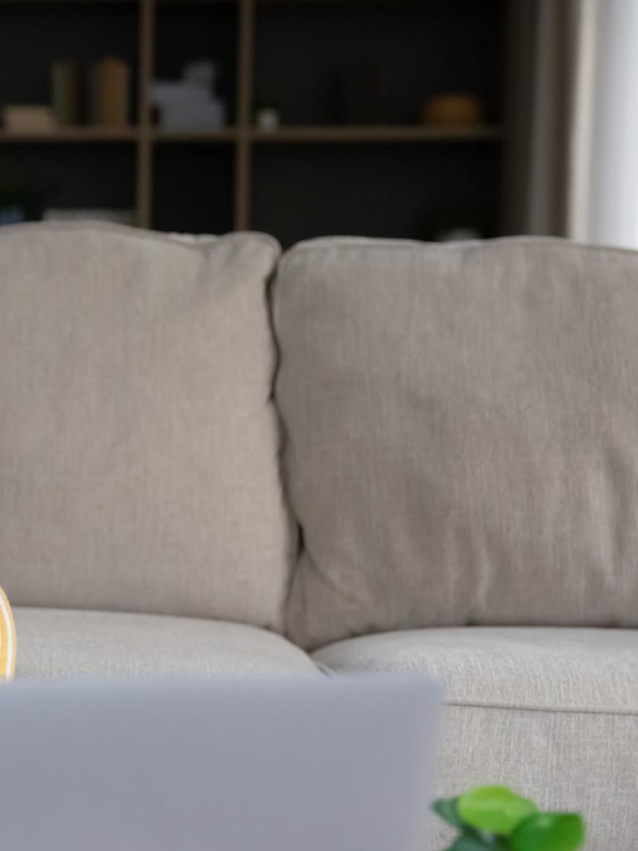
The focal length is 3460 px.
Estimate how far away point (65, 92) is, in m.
10.461
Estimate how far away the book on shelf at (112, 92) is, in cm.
1030.6
